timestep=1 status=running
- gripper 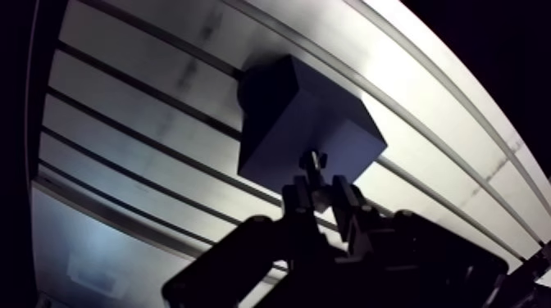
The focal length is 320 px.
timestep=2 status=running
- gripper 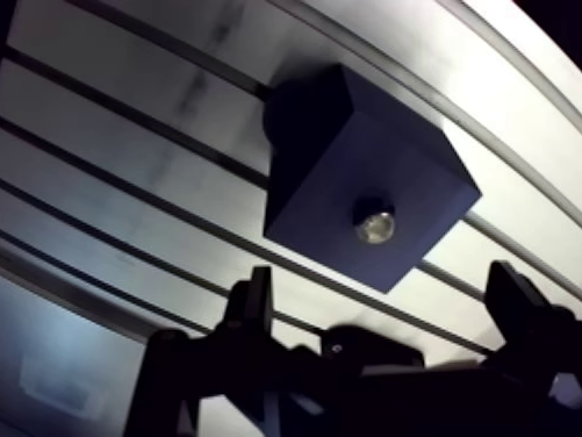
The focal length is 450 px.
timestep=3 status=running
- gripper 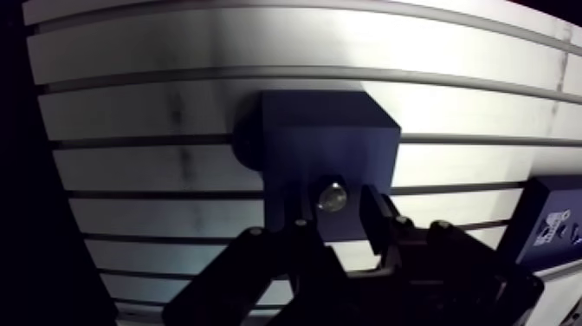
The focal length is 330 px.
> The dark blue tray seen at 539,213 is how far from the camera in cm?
26.3
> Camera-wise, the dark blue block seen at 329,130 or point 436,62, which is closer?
dark blue block seen at 329,130
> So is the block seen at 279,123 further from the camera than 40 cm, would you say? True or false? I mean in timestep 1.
false
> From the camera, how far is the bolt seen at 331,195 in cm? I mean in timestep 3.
17.8
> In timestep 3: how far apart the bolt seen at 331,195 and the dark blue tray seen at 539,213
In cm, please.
25.6
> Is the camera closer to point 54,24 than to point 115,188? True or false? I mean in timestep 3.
true
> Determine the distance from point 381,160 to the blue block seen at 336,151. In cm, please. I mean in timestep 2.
2.0
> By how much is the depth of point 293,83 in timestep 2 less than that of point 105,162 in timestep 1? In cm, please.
6.7
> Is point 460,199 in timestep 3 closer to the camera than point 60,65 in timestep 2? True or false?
false
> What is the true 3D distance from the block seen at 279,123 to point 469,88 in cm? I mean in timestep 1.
19.8
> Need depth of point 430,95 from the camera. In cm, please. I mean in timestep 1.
25.1
